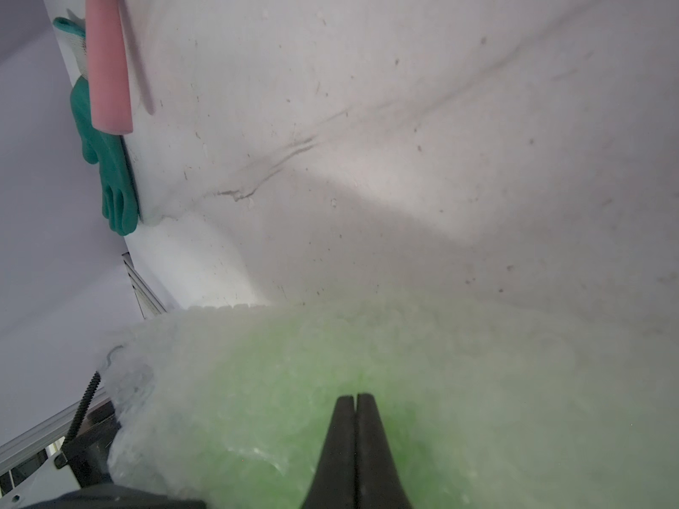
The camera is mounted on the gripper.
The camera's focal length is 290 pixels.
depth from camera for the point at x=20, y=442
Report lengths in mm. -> Seen from the camera, the point at x=20, y=442 lies at a depth of 575 mm.
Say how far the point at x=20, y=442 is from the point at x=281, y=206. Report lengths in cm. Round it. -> The vector from the point at x=20, y=442 to the point at x=281, y=206 has a length of 79 cm.
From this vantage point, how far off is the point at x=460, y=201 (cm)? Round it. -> The z-distance from the camera to the point at x=460, y=201 is 9 cm.
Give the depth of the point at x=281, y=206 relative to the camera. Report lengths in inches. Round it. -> Seen from the camera, the point at x=281, y=206 lies at a depth of 6 in.
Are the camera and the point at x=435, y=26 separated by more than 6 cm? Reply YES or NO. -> YES
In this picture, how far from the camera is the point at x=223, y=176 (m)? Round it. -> The estimated depth of the point at x=223, y=176 from the camera is 0.20 m.
